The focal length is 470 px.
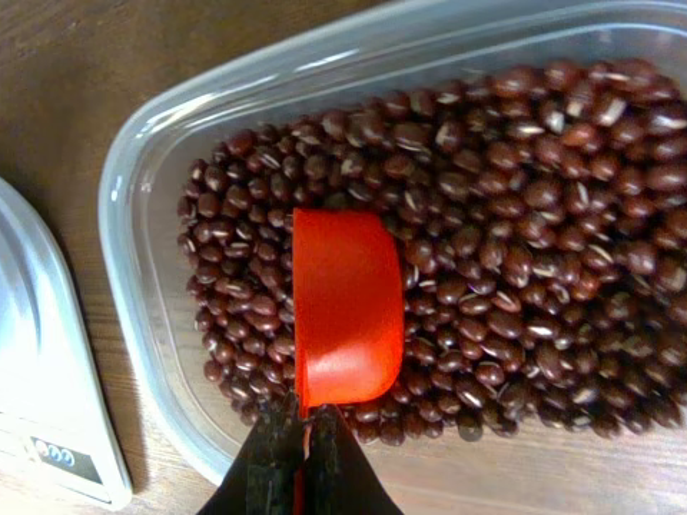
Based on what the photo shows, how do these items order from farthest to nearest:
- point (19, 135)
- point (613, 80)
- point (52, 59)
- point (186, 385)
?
point (19, 135), point (52, 59), point (186, 385), point (613, 80)

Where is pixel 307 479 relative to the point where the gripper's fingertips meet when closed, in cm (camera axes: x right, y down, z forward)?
(0.2, -0.3, -3.0)

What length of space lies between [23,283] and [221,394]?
0.509 ft

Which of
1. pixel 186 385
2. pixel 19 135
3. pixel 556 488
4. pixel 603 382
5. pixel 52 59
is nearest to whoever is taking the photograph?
pixel 603 382

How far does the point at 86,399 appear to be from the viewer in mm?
257

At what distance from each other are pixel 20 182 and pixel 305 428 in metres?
0.27

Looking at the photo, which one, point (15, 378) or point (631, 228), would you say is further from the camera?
point (15, 378)

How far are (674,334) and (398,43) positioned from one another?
0.292 ft

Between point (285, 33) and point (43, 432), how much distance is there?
28.2cm

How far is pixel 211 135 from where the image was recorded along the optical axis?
0.408 ft

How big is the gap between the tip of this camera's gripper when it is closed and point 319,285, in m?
0.03

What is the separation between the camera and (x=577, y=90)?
0.330 feet

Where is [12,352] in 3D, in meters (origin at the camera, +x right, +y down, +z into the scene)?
(-0.183, 0.053, 0.242)

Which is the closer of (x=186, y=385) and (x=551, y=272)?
(x=551, y=272)

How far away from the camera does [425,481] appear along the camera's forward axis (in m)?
0.19

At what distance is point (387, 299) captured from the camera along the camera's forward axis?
0.12 metres

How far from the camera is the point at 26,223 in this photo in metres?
0.24

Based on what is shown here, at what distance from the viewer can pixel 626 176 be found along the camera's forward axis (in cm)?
10.4

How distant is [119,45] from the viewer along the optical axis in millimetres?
204

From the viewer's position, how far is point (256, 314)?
5.45 inches

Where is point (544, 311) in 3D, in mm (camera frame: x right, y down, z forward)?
(49, 13, 117)

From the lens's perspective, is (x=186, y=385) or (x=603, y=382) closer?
(x=603, y=382)

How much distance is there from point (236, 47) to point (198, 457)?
14.9 centimetres

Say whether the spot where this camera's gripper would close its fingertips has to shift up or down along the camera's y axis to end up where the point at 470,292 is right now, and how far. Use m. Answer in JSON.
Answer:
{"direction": "up", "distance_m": 0.026}

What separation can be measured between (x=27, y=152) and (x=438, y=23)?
25.6cm

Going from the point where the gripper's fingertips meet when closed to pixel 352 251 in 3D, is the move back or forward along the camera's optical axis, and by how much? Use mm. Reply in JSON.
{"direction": "forward", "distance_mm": 21}

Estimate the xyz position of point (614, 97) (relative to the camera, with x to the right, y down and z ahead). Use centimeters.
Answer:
(5.5, -3.3, 9.9)
